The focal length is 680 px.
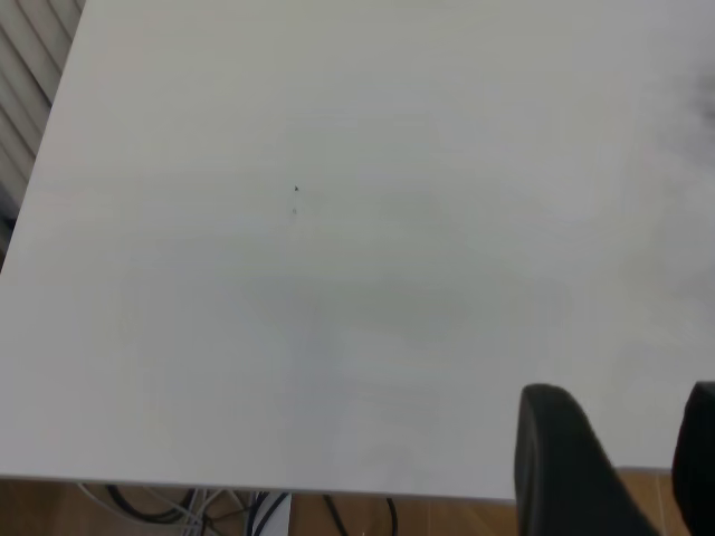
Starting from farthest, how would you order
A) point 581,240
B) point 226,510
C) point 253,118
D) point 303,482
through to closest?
point 226,510 > point 253,118 > point 581,240 > point 303,482

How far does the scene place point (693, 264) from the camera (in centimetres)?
51.7

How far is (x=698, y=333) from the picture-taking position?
0.49 metres

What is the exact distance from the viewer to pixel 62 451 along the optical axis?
0.46 meters

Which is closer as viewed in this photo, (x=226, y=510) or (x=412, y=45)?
(x=412, y=45)

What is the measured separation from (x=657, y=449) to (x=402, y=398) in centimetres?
16.9

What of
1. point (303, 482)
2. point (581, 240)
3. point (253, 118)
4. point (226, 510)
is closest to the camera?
point (303, 482)

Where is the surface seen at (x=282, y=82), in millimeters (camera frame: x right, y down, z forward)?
(-73, -171, 604)

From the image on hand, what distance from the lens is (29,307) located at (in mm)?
508

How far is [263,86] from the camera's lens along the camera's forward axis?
0.60 metres

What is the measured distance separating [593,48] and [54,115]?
0.47 metres

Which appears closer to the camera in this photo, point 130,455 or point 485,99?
point 130,455

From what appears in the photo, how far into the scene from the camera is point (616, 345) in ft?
1.60

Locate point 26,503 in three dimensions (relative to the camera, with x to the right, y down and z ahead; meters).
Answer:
(-0.730, 0.490, 1.489)

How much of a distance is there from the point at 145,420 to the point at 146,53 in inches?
13.38

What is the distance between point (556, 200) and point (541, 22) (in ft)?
0.63

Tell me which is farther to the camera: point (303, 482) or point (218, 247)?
point (218, 247)

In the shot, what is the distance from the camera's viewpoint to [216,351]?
49.1 cm

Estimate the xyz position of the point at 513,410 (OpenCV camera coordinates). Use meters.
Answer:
(0.101, 0.091, 0.466)

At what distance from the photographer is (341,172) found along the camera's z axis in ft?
1.84

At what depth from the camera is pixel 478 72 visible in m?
0.61

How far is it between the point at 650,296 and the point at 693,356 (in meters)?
0.05

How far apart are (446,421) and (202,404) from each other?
0.549 ft
